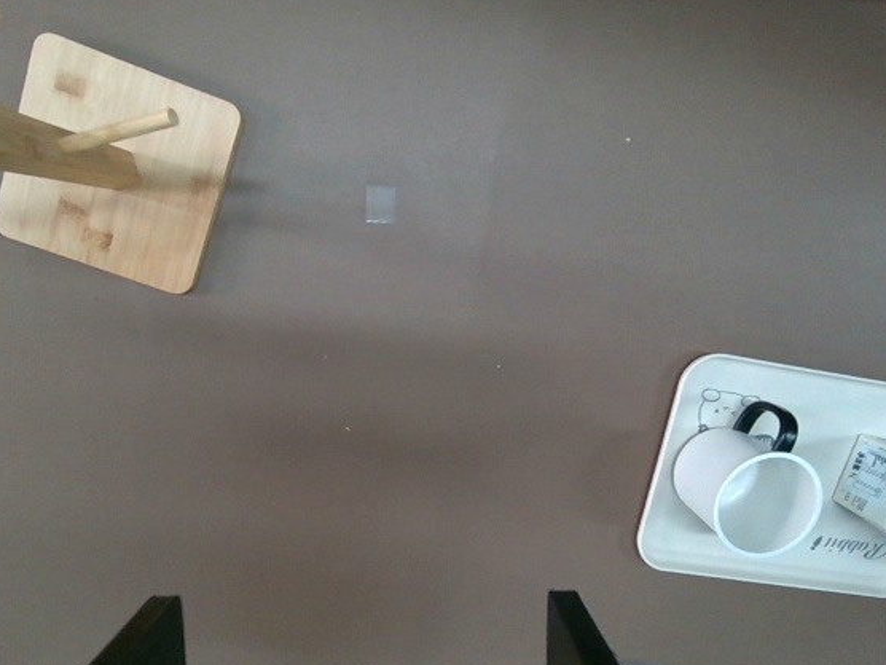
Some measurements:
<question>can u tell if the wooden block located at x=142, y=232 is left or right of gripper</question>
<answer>That's left.</answer>
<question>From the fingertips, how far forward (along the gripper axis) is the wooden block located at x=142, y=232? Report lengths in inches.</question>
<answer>Roughly 14.0 inches.</answer>
